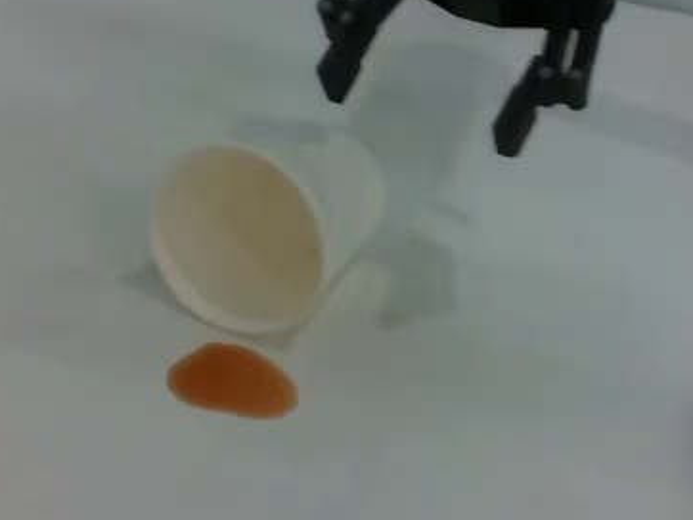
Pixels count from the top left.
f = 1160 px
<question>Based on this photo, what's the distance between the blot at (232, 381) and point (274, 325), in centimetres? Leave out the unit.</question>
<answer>4.0</answer>
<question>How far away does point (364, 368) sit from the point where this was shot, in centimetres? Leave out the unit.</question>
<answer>42.2</answer>
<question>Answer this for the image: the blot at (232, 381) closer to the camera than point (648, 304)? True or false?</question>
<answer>True.</answer>
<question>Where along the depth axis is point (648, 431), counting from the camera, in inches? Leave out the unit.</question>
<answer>16.5</answer>
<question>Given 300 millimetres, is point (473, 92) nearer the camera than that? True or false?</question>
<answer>False.</answer>
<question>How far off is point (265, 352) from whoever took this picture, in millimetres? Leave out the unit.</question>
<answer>419</answer>
